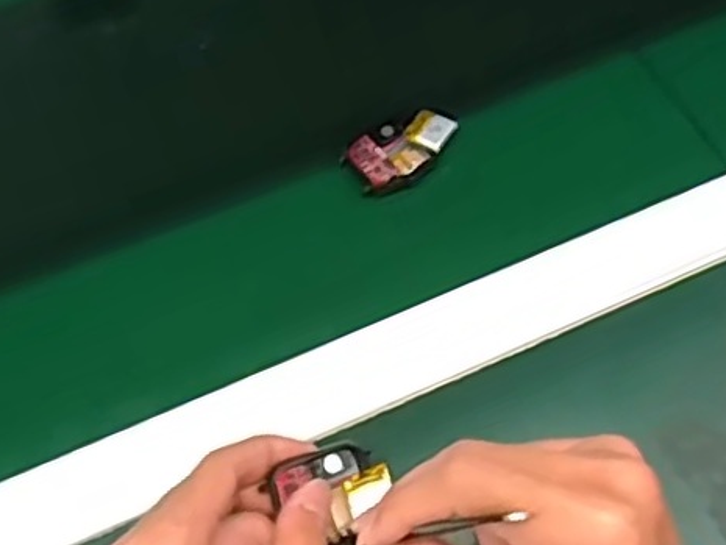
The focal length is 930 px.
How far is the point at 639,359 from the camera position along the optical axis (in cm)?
42.0

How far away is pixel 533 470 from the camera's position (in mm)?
298

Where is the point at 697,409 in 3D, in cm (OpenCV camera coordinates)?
(14.5, 6.0, 40.7)

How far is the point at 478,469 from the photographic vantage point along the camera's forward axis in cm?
29.7

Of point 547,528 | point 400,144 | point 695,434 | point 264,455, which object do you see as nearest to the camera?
point 547,528

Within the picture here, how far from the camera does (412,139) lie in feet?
1.577

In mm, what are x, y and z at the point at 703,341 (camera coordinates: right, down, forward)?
(153, 31, 421)

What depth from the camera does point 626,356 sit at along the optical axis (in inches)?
16.59

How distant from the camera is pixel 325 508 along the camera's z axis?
0.364 m

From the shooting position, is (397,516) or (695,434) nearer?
(397,516)

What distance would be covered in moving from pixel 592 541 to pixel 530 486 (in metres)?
0.024

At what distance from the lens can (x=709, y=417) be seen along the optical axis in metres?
0.404

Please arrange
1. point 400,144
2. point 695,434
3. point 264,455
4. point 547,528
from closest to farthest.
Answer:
point 547,528
point 264,455
point 695,434
point 400,144

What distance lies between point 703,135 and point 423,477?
44.1 cm

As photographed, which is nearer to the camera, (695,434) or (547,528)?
(547,528)

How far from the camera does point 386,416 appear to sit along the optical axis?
417 mm

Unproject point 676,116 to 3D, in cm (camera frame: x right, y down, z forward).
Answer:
(22.3, -11.1, 66.3)

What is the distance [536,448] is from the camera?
0.312 metres

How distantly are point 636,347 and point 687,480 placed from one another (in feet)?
0.204

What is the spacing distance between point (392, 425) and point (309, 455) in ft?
0.170

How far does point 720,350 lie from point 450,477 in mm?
183

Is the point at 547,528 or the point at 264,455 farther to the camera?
the point at 264,455

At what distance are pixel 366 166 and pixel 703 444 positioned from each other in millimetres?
208
